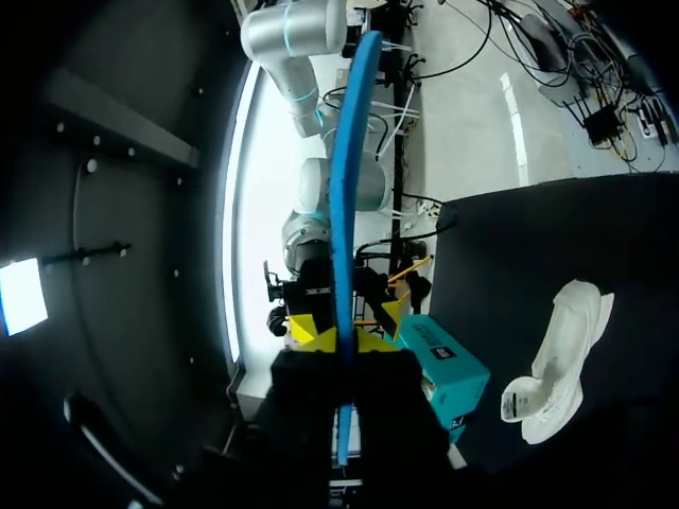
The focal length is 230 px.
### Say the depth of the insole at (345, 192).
roughly 7.5 cm

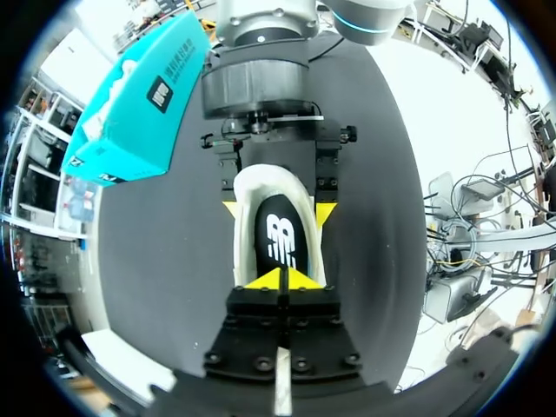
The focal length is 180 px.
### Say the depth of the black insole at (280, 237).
roughly 18.5 cm

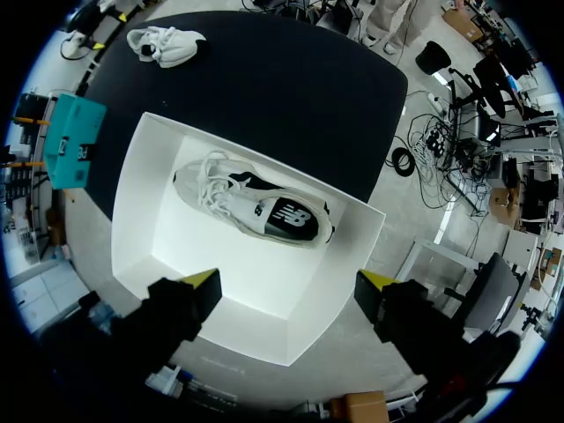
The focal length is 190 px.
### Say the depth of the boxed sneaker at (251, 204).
roughly 24.7 cm

